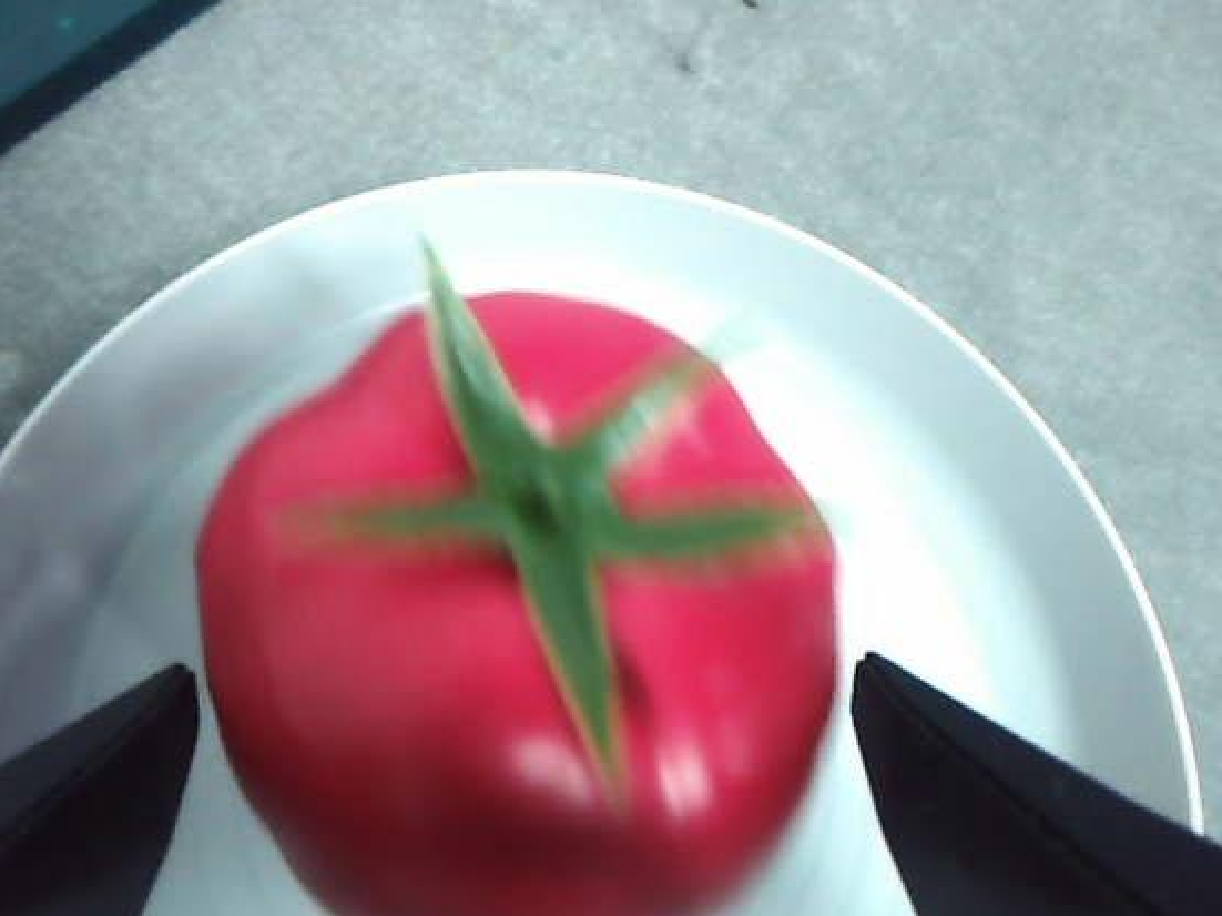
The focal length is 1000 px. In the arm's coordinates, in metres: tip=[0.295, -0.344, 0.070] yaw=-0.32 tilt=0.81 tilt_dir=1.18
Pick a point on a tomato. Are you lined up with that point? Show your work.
Tomato: at (524, 622)
Spot straight below the gripper: (536, 686)
Error right in the image: about -0.003 m
Error up in the image: about 0.001 m
Image right, in the arm's axes = (cos(yaw), sin(yaw)) = (cos(-0.32), sin(-0.32)) = (0.949, -0.315)
Image up, in the arm's axes = (-sin(yaw), cos(yaw)) = (0.315, 0.949)
Move = error right * image right + error up * image up = -0.003 * (0.949, -0.315) + 0.001 * (0.315, 0.949) = (-0.003, 0.002) m
New position = tip + move = (0.295, -0.344) + (-0.003, 0.002) = (0.292, -0.342) m
Length of the move = sqrt((-0.003)^2 + 0.002^2) = 0.004 m
Lined up (within 0.02 m)? 0.004 < 0.02, so yes
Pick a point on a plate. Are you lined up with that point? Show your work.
Plate: at (956, 422)
Spot straight below the gripper: (536, 686)
Error right in the image: about 0.077 m
Error up in the image: about 0.054 m
Image right, in the arm's axes = (cos(yaw), sin(yaw)) = (cos(-0.32), sin(-0.32)) = (0.949, -0.315)
Image up, in the arm's axes = (-sin(yaw), cos(yaw)) = (0.315, 0.949)
Move = error right * image right + error up * image up = 0.077 * (0.949, -0.315) + 0.054 * (0.315, 0.949) = (0.090, 0.027) m
New position = tip + move = (0.295, -0.344) + (0.090, 0.027) = (0.385, -0.317) m
Length of the move = sqrt(0.090^2 + 0.027^2) = 0.094 m
Lined up (within 0.02 m)? 0.094 >= 0.02, so no
